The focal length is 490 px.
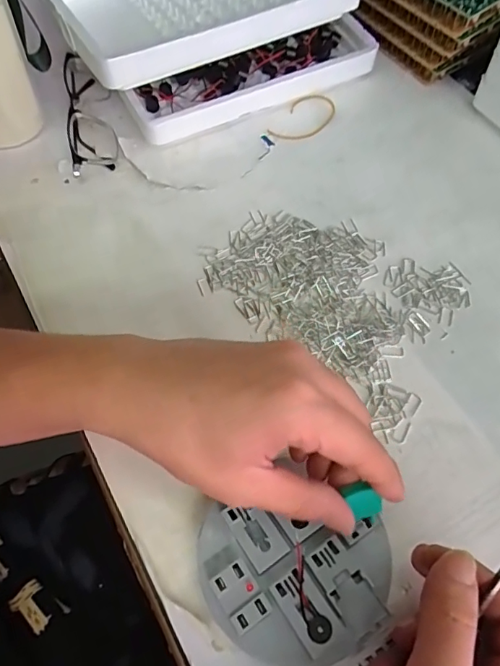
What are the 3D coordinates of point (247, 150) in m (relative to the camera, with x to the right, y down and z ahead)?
(-0.002, -0.161, 0.436)

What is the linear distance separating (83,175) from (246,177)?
137 millimetres

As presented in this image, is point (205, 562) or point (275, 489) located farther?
point (205, 562)

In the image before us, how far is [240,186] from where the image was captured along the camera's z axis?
1.378 ft

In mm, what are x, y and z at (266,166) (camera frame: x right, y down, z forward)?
(14, -145, 431)

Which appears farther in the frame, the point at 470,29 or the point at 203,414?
the point at 470,29

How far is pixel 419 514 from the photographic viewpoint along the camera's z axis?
291mm

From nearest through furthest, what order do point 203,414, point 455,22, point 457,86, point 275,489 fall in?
1. point 203,414
2. point 275,489
3. point 455,22
4. point 457,86

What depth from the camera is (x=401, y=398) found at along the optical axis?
0.326m

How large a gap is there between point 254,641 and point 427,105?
46.3cm

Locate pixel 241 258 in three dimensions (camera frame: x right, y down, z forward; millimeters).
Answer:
(-6, -58, 381)

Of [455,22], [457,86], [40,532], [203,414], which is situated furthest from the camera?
[457,86]

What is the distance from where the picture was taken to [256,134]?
444 mm

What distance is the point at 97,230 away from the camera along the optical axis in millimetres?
396

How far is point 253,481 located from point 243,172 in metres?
0.289

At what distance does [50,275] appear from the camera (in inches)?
14.87

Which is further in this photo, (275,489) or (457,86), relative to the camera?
(457,86)

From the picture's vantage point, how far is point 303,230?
39.4 centimetres

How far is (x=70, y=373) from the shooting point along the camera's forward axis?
238 millimetres

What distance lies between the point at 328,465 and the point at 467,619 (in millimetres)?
88

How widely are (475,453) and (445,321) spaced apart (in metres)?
0.096

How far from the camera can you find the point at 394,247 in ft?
1.267

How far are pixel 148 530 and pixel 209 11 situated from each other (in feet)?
1.316
